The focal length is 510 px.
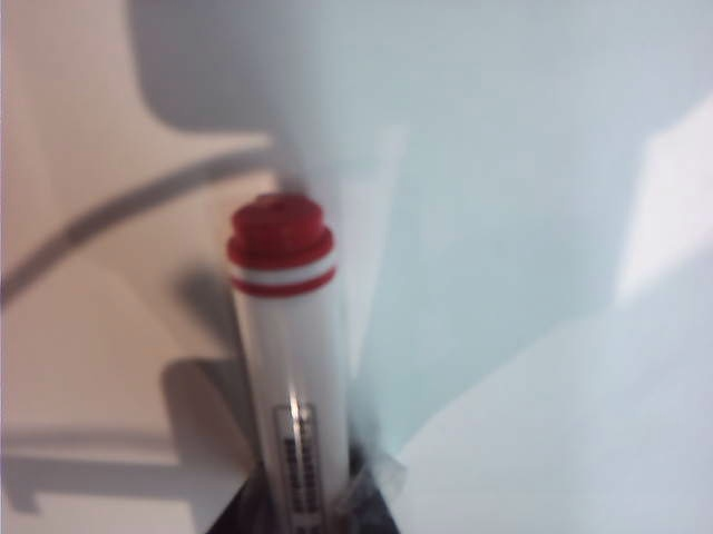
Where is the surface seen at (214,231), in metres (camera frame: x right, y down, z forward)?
(-0.024, -0.005, 0.083)

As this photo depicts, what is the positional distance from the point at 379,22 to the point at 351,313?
0.05 metres

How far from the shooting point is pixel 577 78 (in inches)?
2.74

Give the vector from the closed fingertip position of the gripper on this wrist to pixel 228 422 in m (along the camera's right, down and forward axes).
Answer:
(-0.018, -0.006, 0.006)

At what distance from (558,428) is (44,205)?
9.9 cm

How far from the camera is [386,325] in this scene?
0.294 ft

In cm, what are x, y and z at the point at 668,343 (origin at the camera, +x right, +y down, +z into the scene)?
(5.3, 1.3, 8.8)

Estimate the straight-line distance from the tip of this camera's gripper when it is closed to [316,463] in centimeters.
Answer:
1.3

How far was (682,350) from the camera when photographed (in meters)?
0.09

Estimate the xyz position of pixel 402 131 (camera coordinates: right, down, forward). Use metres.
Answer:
(0.006, -0.020, 0.074)

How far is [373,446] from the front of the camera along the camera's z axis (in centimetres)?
10.3

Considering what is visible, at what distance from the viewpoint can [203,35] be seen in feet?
0.23

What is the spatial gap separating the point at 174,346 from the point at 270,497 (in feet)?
0.10

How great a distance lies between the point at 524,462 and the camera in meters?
0.10

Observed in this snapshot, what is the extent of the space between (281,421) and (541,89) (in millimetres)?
63

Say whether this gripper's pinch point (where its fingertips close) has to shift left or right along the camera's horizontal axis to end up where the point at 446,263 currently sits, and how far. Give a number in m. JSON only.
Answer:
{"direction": "right", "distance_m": 0.023}

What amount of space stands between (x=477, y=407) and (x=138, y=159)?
7.3 cm

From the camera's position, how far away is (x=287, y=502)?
86 mm

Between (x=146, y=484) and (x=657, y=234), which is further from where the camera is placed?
(x=146, y=484)

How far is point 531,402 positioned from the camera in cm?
9.5

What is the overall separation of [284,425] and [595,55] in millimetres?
70

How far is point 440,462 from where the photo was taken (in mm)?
103

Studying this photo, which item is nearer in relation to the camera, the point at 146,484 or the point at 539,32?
the point at 539,32

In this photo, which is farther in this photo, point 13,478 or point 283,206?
point 13,478
